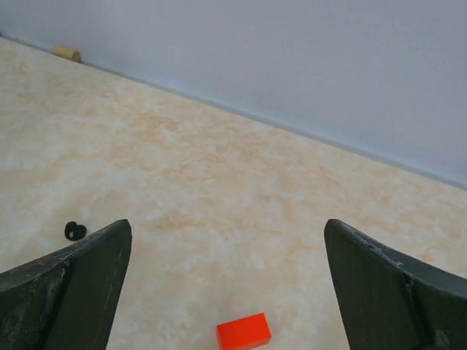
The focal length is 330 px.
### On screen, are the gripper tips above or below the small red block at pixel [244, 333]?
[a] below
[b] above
b

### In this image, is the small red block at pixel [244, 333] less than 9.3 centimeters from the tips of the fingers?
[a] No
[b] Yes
a

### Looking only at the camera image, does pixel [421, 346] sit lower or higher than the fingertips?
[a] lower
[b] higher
a

